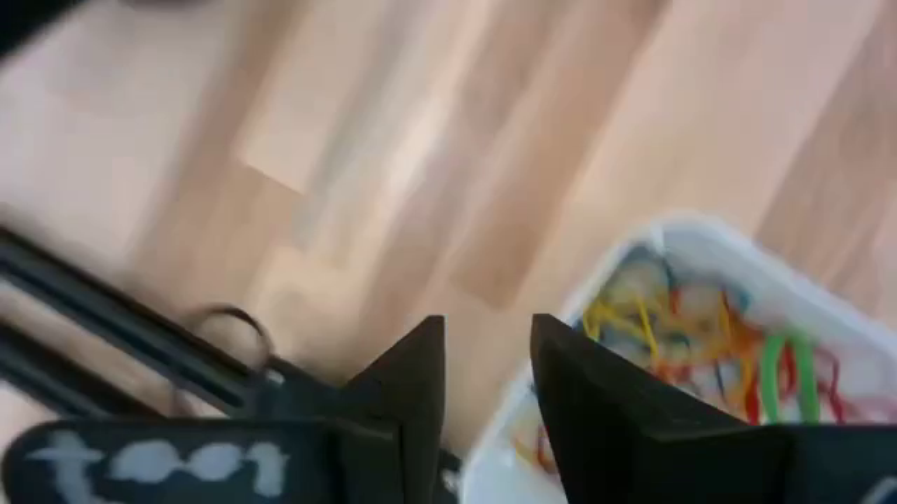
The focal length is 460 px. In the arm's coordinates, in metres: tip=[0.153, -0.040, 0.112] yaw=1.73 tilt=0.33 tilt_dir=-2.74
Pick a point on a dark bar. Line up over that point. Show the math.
Dark bar: pixel (38, 371)
Spot straight below the gripper: (493, 286)
Gap right in the image ≈ -0.264 m
Gap up in the image ≈ -0.050 m
Image right, in the arm's axes = (cos(yaw), sin(yaw)) = (cos(1.73), sin(1.73)) = (-0.159, 0.987)
Image up, in the arm's axes = (-sin(yaw), cos(yaw)) = (-0.987, -0.159)
Move = gap right × image right + gap up × image up = -0.264 × (-0.159, 0.987) + (-0.050) × (-0.987, -0.159) = (0.091, -0.253) m
New position = tip + move = (0.153, -0.040) + (0.091, -0.253) = (0.244, -0.293) m
Length of the move = √(0.091² + (-0.253)²) = 0.269 m
Lined up before the move (within 0.02 m)? 0.269 ≥ 0.02, so no
